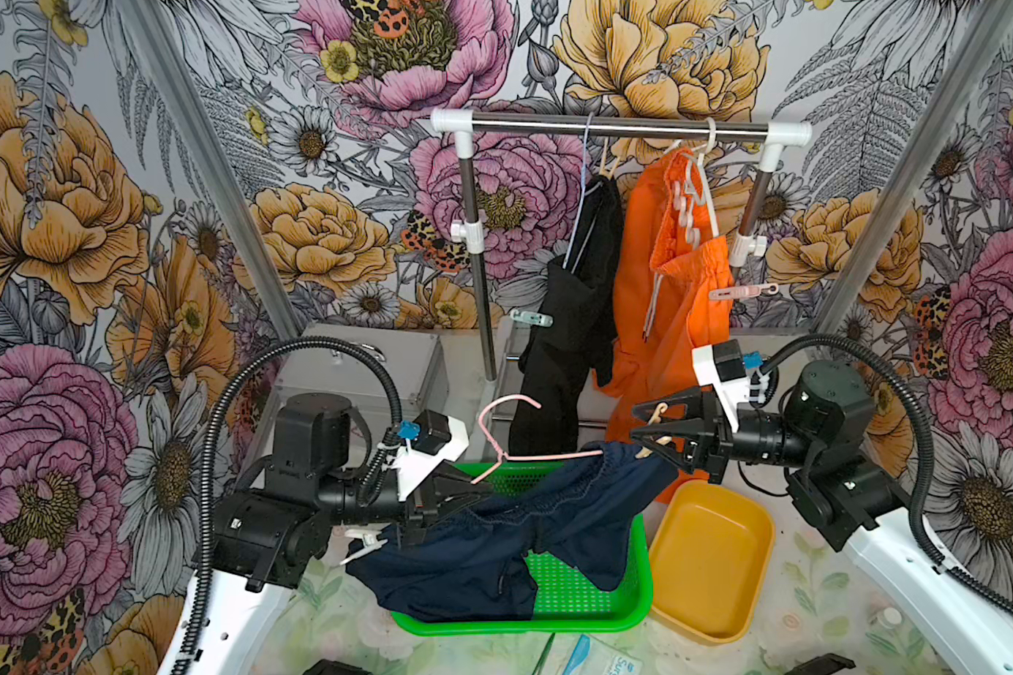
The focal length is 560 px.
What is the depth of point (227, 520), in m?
0.450
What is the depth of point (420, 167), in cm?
98.0
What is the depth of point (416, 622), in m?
0.770
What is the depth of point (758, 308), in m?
1.239
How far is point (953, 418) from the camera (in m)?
0.897
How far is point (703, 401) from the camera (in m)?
0.605
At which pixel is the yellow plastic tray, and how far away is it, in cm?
(712, 545), 93.0 cm
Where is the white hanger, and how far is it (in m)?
(707, 192), 0.704 m
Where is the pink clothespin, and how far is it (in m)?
(718, 293), 0.675 m
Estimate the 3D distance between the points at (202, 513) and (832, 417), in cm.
54.4
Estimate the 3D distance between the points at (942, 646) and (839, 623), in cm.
43.4
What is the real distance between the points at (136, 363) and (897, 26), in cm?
120.8
